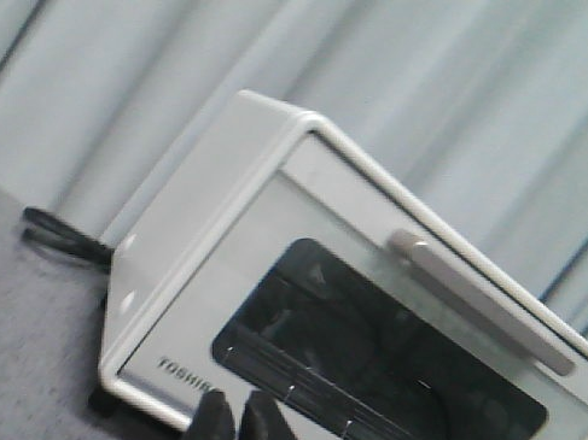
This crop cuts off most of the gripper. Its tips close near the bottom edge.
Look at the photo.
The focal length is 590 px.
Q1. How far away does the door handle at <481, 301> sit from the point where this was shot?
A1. 14.0 inches.

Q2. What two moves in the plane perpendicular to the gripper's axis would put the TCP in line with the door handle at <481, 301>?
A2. Right: 5.8 inches, then down: 2.9 inches.

